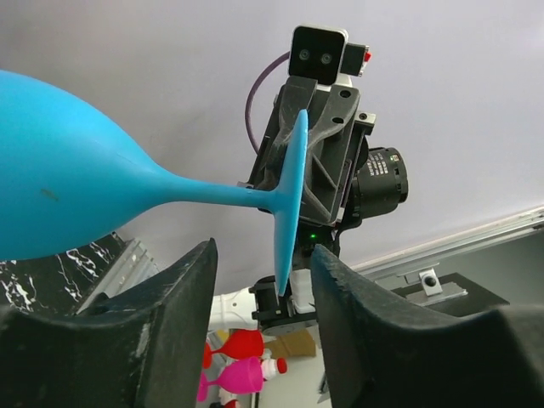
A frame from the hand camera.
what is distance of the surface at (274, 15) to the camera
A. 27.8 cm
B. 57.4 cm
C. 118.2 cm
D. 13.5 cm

B

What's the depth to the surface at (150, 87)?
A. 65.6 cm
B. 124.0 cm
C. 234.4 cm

A

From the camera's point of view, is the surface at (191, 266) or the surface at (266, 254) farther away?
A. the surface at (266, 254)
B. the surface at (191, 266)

A

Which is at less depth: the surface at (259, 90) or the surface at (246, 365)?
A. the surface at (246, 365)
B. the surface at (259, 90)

B

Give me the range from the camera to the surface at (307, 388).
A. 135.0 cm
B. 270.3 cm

B

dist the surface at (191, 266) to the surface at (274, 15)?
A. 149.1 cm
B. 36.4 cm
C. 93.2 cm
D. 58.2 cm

D

